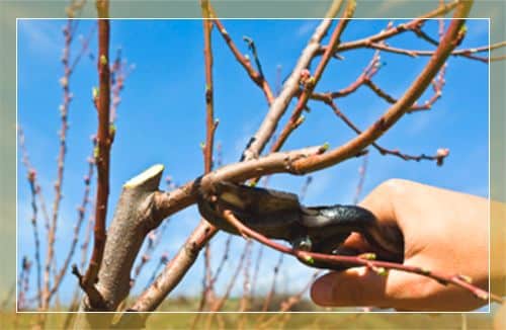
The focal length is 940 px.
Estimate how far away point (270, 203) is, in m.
0.672
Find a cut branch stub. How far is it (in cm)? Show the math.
Position in the image: (128, 234)
Opposite edges: (107, 304), (152, 166)
Apparent size = √((152 - 107)² + (304 - 166)²) = 145 px
Real size ≈ 11.2 cm
Distance = focal length · real size / apparent size = 940 · 11.2 / 145 = 72.6 cm
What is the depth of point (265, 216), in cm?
67.6
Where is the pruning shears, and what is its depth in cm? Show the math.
Position in the image: (298, 221)
Opposite edges: (198, 198), (401, 249)
Apparent size = √((401 - 198)² + (249 - 198)²) = 209 px
Real size ≈ 15.3 cm
Distance = focal length · real size / apparent size = 940 · 15.3 / 209 = 68.8 cm
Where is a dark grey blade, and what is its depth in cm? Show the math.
Position in the image: (256, 199)
Opposite edges: (217, 192), (300, 205)
Apparent size = √((300 - 217)² + (205 - 192)²) = 84 px
Real size ≈ 6.0 cm
Distance = focal length · real size / apparent size = 940 · 6.0 / 84 = 67.1 cm
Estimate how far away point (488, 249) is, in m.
0.715
